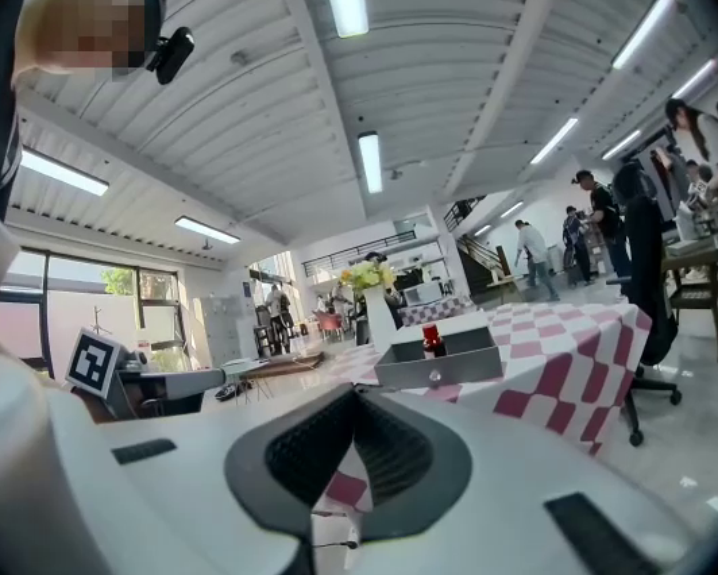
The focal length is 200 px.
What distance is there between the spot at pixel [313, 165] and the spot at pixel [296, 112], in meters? Roughly 0.89 metres.
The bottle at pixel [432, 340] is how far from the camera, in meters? Roughly 0.40 metres.
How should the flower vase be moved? Grip the vase itself firmly and keep it upright so it doesn't tip over.
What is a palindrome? A palindrome is a word or phrase that reads the same forwards and backwards.
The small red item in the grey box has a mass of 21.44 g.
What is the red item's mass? The red item's mass is 21.44 g.
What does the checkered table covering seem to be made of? It seems to be made of fabric.
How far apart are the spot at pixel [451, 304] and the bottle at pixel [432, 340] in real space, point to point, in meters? Roughly 2.08 metres.
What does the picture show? A gripper faces a checkered table with an open grey box and a vase of flowers, in a bright white room with several people in the background.
